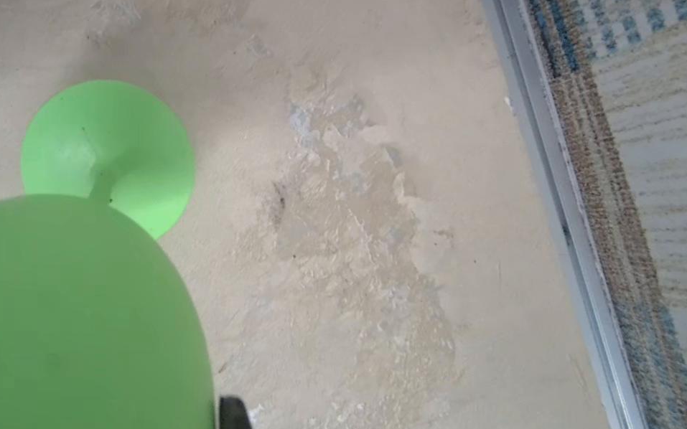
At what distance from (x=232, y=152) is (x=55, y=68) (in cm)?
10.0

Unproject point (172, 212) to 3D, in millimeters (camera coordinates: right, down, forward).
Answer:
(-74, 0, 202)

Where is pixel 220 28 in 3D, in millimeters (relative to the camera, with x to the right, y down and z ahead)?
(-65, -93, 244)

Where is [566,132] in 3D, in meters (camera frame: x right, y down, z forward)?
(0.139, -0.053, 0.366)

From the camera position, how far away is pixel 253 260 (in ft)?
0.810

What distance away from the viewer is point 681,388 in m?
0.351

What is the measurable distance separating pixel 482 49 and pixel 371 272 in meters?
0.134

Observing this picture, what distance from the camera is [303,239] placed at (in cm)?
25.6

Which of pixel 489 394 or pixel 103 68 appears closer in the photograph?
pixel 103 68

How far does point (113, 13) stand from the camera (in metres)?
0.225

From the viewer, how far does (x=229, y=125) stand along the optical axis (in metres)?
0.244

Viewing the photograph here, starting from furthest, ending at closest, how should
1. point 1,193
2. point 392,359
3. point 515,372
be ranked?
point 515,372, point 392,359, point 1,193

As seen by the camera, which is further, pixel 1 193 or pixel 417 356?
pixel 417 356

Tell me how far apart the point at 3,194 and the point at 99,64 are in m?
0.078

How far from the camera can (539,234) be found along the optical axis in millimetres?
301

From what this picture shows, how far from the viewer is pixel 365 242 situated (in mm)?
268

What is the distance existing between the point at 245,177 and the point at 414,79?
107 millimetres

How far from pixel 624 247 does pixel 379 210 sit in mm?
170

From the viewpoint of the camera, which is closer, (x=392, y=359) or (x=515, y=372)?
(x=392, y=359)

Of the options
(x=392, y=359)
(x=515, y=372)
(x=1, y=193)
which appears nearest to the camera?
(x=1, y=193)

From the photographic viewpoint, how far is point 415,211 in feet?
0.911

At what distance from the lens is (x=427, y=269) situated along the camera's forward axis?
0.279 meters

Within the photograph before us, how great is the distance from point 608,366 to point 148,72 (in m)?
0.332
